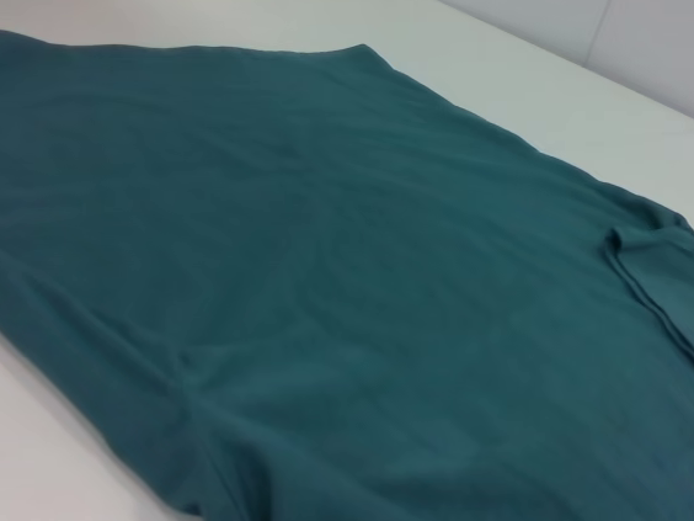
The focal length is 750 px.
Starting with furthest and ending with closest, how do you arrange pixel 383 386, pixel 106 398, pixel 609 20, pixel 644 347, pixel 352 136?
pixel 609 20 → pixel 352 136 → pixel 644 347 → pixel 383 386 → pixel 106 398

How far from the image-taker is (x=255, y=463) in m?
0.289

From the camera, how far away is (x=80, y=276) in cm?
37.7

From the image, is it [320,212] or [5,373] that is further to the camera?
[320,212]

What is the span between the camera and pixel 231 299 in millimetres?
389

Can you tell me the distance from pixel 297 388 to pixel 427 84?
1.783ft

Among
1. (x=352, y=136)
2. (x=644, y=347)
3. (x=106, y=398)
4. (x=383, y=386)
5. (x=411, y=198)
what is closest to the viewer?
(x=106, y=398)

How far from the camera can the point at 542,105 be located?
841 mm

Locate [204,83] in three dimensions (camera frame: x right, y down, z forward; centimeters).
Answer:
(-12.4, -15.4, 65.5)

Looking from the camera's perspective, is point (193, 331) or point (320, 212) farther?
point (320, 212)

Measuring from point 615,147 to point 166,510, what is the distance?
628mm

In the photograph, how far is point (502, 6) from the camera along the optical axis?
1.147 metres

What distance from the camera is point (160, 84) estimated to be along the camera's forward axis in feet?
2.063

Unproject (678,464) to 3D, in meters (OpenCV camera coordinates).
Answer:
(0.157, 0.097, 0.359)

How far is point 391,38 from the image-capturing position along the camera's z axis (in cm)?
95.3

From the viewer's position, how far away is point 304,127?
621mm

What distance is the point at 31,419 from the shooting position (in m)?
0.298

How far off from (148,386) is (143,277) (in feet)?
0.277

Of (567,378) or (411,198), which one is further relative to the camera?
(411,198)

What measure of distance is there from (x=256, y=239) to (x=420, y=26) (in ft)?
2.270

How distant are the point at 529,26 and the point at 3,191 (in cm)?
88.5

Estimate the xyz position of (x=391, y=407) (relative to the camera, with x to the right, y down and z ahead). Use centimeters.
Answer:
(2.1, 6.8, 34.5)

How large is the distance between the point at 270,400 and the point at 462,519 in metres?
0.094
